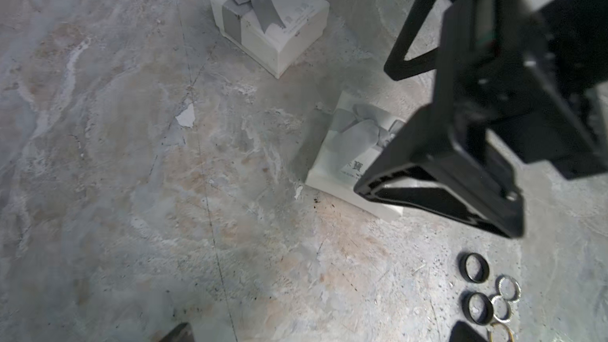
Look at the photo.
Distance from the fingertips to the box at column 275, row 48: twenty centimetres.
